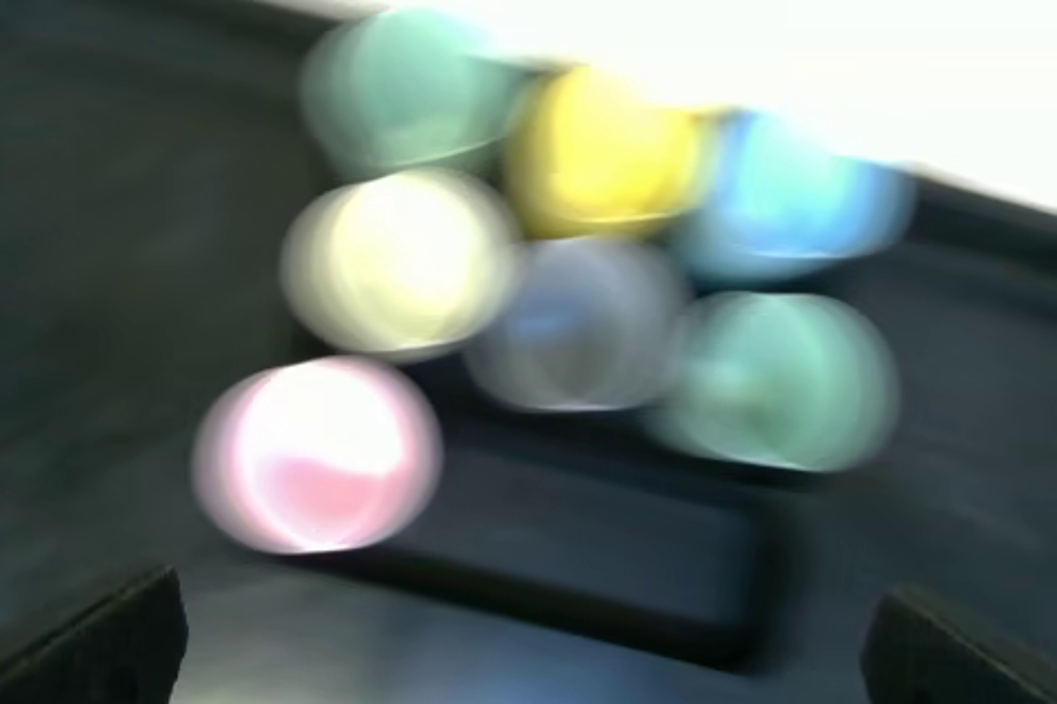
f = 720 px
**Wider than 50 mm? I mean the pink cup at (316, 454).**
yes

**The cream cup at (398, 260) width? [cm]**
Just about 7.5 cm.

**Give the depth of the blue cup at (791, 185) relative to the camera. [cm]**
Roughly 32.2 cm from the viewpoint.

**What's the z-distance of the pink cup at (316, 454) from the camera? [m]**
Maybe 0.299 m.

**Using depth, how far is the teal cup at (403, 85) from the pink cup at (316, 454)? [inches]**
Looks like 6.3 in.

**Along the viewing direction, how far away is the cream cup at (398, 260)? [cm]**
The depth is 29.6 cm.

